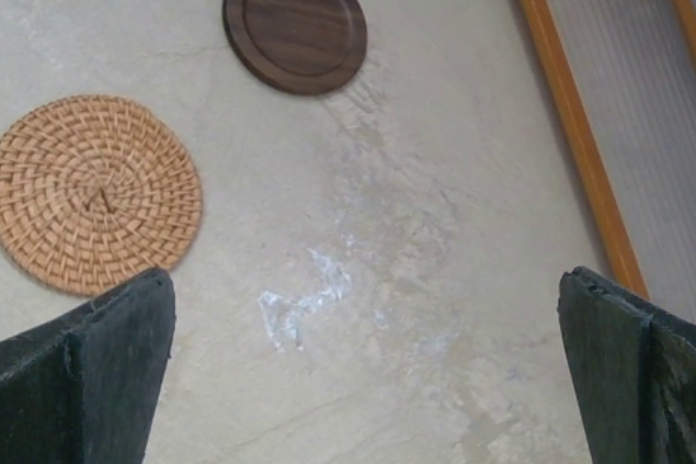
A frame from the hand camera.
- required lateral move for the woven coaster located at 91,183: left
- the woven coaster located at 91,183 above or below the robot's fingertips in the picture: above
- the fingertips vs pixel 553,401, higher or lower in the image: higher
